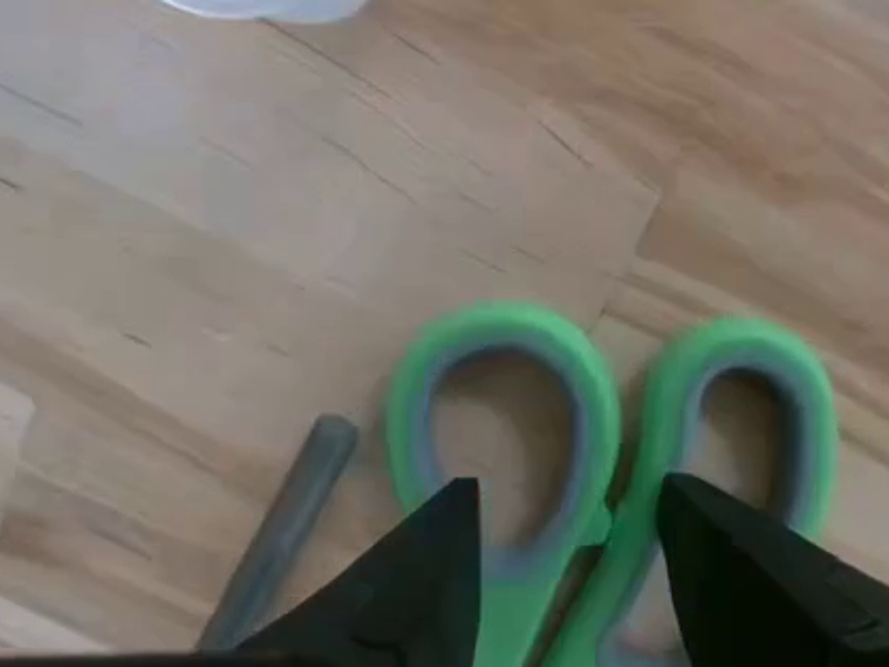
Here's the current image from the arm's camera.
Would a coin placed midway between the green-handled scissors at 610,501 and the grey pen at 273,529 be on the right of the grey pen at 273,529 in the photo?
yes
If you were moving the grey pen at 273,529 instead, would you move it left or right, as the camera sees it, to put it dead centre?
right
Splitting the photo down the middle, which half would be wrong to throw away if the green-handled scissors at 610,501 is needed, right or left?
right
